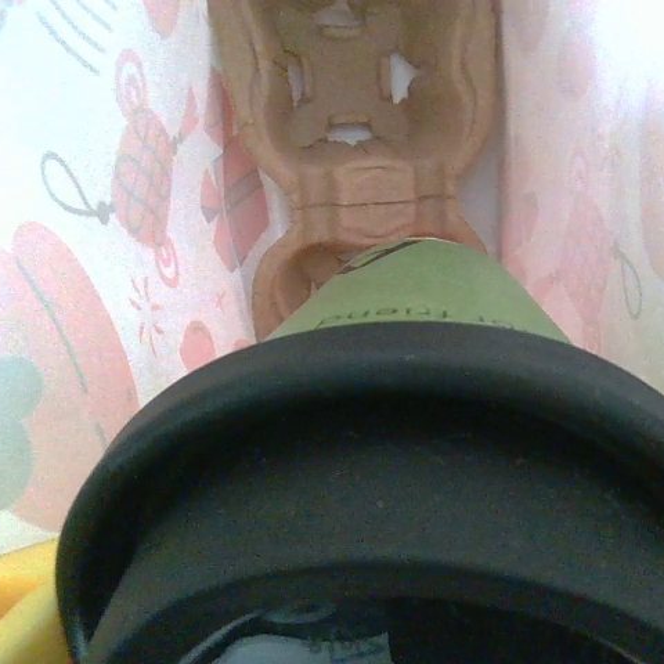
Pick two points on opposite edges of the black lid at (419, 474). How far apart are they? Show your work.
True size ≈ 2.5 cm
Opposite edges: (419, 324), (419, 596)
Size in the image = 596 - 324 = 272 px
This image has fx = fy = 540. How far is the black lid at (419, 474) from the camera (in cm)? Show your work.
Distance from the camera = focal length × true size / size in the image = 540 × 2.5 / 272 = 5.0 cm
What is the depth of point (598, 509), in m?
0.05
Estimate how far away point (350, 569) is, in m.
0.04
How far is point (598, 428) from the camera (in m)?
0.05
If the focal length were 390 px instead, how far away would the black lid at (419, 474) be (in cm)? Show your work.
Distance from the camera = focal length × true size / size in the image = 390 × 2.5 / 272 = 3.6 cm
